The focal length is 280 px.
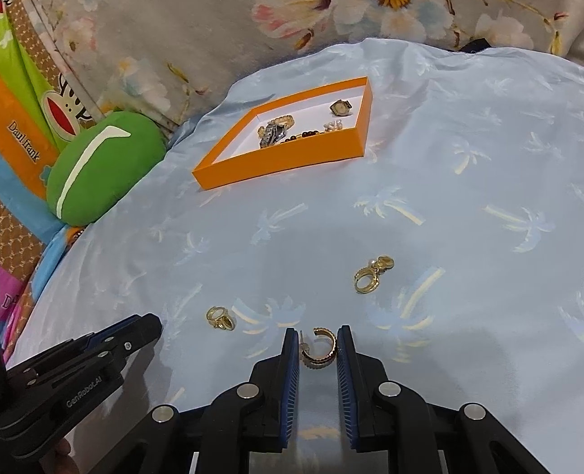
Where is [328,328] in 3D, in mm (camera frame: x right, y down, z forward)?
(18, 47, 137)

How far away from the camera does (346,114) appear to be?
0.344 meters

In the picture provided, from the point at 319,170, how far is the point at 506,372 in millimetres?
224

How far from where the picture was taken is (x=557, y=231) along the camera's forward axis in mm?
113

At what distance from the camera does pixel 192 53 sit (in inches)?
19.15

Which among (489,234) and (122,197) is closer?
(489,234)

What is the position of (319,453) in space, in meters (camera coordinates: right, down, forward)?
(0.009, 0.090, 0.090)

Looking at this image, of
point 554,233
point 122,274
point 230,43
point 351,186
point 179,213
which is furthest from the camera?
point 230,43

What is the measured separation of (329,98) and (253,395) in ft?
1.423

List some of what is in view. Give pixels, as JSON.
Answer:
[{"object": "matching ridged gold hoop", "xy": [320, 350]}]

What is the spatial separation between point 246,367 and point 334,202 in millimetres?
136

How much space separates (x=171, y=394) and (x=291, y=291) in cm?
10.1

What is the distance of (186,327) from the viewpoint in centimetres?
17.8

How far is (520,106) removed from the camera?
232 millimetres

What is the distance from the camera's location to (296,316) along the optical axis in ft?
0.492

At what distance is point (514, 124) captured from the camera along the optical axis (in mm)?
211

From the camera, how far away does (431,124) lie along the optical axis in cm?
25.1

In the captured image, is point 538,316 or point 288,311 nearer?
point 538,316
